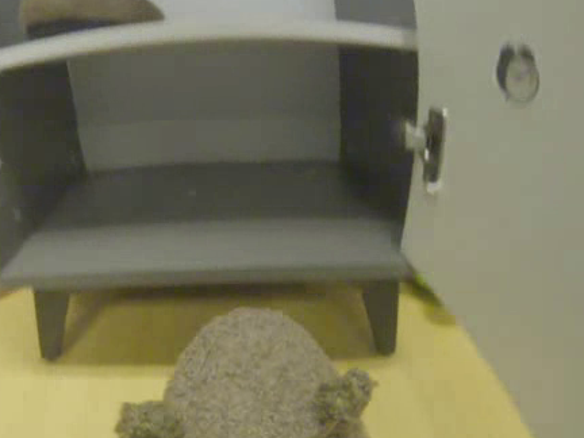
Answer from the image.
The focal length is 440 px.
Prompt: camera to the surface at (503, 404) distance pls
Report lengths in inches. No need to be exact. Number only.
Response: 14

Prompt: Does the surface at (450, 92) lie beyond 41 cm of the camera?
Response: No

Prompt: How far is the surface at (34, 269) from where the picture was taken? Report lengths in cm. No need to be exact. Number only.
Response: 31

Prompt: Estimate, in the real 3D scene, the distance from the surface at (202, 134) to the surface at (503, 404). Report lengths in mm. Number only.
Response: 503

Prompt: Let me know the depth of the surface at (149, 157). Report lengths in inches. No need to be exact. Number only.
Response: 22

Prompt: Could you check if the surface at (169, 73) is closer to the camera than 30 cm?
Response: No

